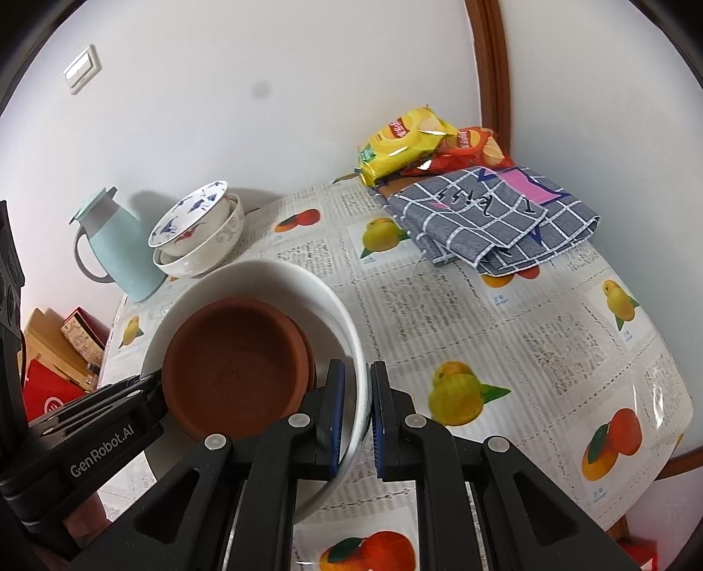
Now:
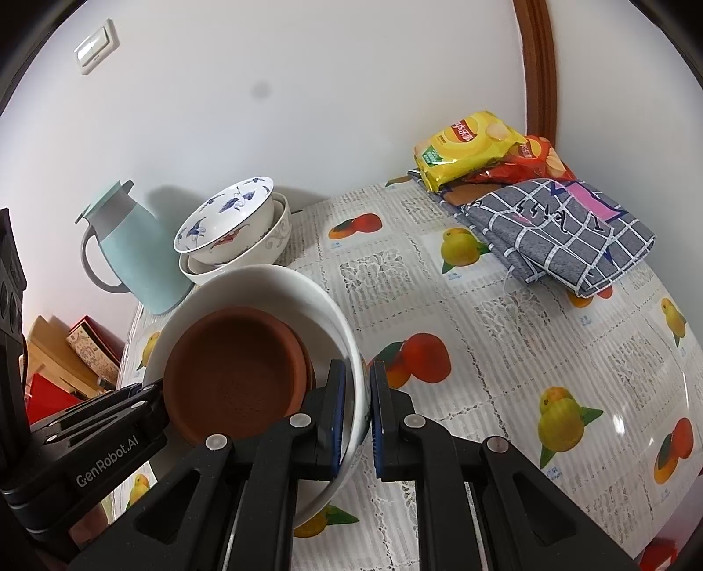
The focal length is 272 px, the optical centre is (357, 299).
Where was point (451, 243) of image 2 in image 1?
[373, 232]
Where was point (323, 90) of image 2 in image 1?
[274, 101]
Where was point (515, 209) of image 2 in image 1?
[436, 196]
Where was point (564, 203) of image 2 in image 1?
[492, 188]
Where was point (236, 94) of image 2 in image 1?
[199, 109]
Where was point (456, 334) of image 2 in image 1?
[360, 309]
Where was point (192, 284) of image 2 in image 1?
[166, 275]
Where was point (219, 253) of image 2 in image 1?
[181, 247]
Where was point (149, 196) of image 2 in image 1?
[130, 200]
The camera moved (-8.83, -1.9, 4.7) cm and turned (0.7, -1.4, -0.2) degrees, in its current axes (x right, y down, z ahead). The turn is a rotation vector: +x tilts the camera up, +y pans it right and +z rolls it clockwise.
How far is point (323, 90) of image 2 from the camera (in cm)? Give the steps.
Same point in image 1: (274, 101)
Lens distortion: too large to triangulate
Estimated depth ≈ 35.0 cm
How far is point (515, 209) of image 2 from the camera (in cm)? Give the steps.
Same point in image 1: (436, 196)
Lens distortion: too large to triangulate
Estimated depth ≈ 29.4 cm
